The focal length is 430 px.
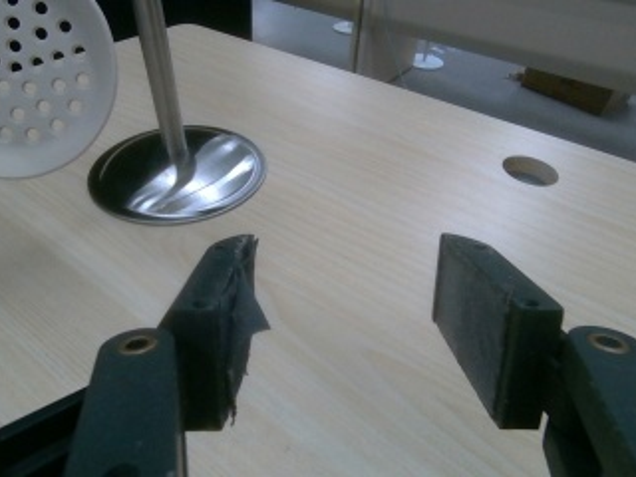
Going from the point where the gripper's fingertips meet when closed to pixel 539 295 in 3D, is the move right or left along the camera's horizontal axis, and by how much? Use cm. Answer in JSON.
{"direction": "right", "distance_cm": 3.1}

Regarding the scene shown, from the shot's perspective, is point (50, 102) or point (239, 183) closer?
point (50, 102)

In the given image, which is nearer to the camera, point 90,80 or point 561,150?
point 90,80

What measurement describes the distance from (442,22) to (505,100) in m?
0.631

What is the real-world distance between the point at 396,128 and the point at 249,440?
1.093 ft

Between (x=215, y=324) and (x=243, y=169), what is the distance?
0.303 m

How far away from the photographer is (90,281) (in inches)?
10.74

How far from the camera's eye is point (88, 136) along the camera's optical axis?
0.237 m

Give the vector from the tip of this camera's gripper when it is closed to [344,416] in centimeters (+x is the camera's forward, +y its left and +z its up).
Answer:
(10.5, -0.7, -8.3)

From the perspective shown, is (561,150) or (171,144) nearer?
(171,144)

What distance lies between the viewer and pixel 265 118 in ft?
1.448

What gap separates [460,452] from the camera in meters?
0.208

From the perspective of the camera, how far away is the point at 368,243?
0.312 meters

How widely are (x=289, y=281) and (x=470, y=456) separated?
0.461 ft

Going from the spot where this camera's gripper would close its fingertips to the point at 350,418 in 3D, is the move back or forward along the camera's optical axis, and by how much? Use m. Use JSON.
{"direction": "forward", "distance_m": 0.105}

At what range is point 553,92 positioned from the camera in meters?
1.978

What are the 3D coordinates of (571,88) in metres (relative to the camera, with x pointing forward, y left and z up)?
(1.918, -1.117, 0.662)

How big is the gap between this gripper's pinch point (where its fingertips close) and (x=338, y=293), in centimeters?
16.6

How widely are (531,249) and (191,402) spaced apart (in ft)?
0.993

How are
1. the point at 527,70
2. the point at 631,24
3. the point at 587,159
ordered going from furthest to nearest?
the point at 527,70, the point at 631,24, the point at 587,159

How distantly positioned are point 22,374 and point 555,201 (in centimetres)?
39.6

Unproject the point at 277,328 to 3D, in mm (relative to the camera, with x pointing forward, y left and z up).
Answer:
(254, 24, -53)

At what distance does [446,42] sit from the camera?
1521 mm

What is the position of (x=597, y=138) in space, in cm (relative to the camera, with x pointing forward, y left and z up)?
(174.1, -111.6, 40.1)

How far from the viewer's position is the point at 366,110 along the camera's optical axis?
0.466m

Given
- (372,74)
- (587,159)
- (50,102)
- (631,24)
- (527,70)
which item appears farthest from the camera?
(527,70)

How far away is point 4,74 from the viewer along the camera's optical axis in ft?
0.720
